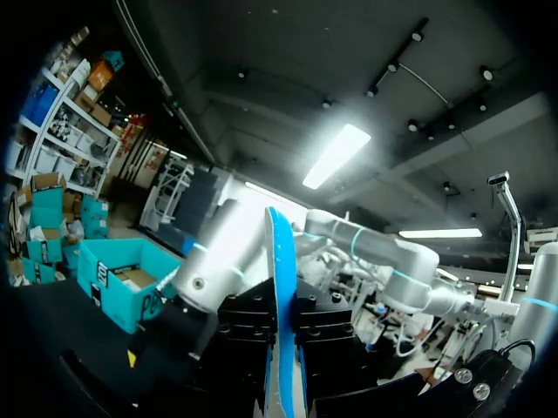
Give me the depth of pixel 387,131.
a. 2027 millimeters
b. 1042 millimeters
a. 2027 millimeters

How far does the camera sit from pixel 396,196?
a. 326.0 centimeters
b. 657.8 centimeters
a. 326.0 centimeters

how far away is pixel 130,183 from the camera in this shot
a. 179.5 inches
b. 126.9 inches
b. 126.9 inches

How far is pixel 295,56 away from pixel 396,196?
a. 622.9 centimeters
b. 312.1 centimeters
b. 312.1 centimeters

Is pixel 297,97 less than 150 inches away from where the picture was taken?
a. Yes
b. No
a. Yes

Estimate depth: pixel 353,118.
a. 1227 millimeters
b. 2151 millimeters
b. 2151 millimeters

